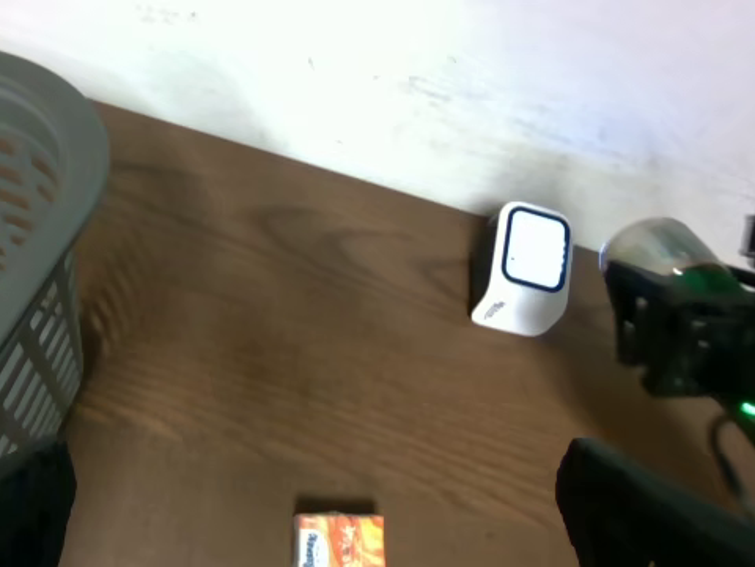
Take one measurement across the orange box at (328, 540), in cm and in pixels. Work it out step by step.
Actual size ≈ 7.1 cm
Edge pixels: (296, 540), (383, 540)
Size in the image = 383 − 296 = 87 px
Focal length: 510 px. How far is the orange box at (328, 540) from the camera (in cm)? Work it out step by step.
Distance from the camera = focal length × actual size ÷ size in the image = 510 × 7.1 ÷ 87 = 41.6 cm
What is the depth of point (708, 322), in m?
0.296
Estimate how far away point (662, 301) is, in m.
0.319
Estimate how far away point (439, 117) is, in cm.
54.1
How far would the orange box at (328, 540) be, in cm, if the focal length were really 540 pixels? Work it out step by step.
Distance from the camera = focal length × actual size ÷ size in the image = 540 × 7.1 ÷ 87 = 44.1 cm
